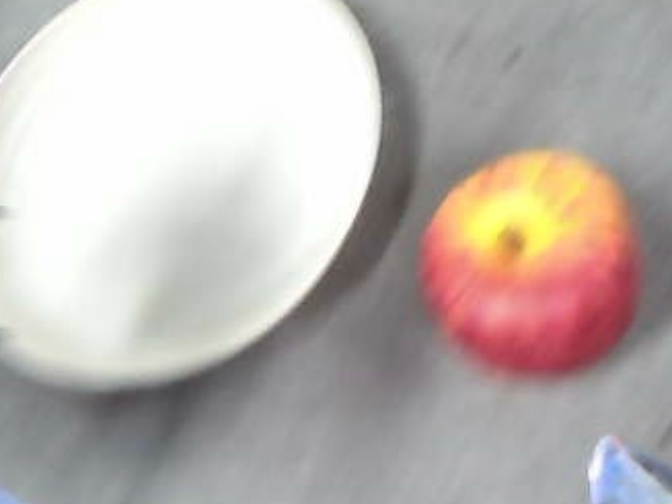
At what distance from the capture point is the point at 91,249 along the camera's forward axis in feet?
1.38

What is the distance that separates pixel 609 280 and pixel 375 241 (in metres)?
0.12

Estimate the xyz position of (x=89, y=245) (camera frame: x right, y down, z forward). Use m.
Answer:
(-0.114, -0.003, 0.421)

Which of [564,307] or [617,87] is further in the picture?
[617,87]

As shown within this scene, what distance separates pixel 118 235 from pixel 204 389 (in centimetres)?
8.9

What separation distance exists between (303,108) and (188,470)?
167 millimetres

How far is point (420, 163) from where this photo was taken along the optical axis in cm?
39.2

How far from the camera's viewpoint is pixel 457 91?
1.317 feet

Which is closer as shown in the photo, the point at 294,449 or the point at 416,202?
the point at 294,449

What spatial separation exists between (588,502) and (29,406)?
0.23m

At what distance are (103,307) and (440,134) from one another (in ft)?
0.54

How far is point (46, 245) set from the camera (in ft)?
1.40

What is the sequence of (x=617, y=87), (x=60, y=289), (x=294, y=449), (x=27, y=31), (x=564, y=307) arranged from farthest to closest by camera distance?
1. (x=27, y=31)
2. (x=60, y=289)
3. (x=617, y=87)
4. (x=294, y=449)
5. (x=564, y=307)

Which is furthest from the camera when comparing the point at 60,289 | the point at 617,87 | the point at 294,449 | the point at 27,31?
the point at 27,31

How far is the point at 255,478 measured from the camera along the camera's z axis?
0.36 meters

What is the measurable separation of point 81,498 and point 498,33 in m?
0.26

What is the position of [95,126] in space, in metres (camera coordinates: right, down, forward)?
(-0.117, -0.061, 0.449)

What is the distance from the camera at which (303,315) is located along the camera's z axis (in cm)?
37.9

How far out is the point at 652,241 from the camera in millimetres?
352

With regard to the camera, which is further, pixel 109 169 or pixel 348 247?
pixel 109 169

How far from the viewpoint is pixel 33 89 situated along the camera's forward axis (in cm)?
46.7

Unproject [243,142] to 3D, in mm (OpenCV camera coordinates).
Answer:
(-42, -49, 420)

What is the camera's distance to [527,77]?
395 millimetres
